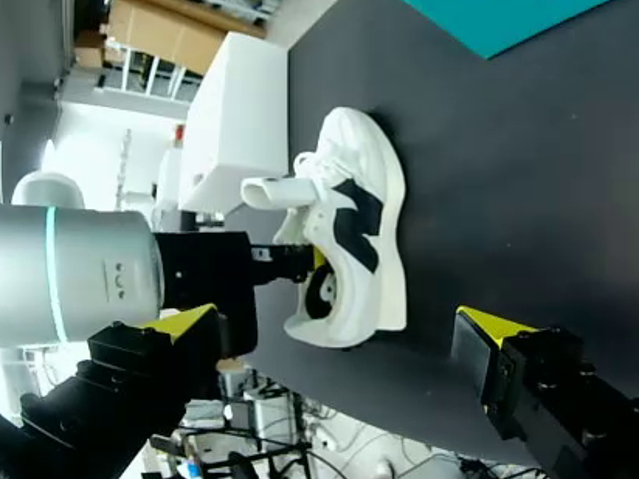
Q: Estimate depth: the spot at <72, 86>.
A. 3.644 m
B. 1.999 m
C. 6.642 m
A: A.
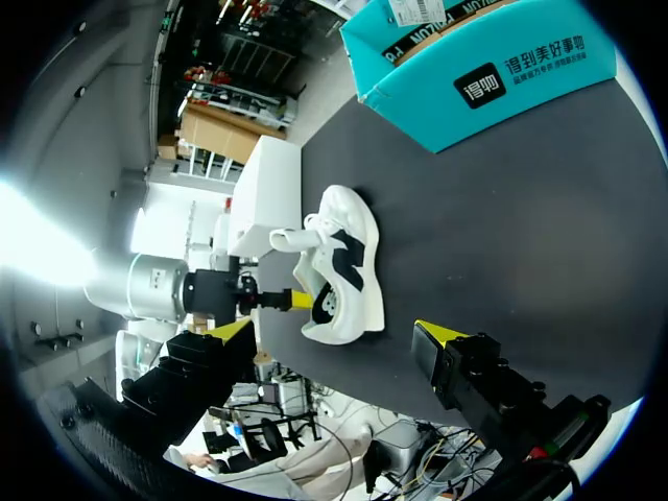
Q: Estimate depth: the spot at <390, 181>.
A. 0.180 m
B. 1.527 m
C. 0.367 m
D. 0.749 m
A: C.
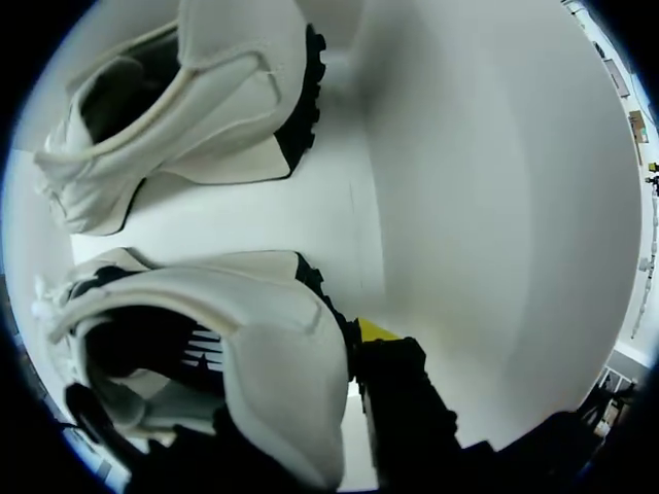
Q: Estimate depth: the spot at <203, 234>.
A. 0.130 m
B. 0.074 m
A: A.
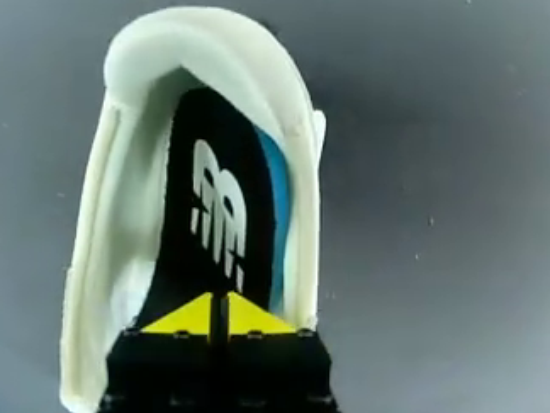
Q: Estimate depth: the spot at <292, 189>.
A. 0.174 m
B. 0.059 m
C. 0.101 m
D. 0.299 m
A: C.
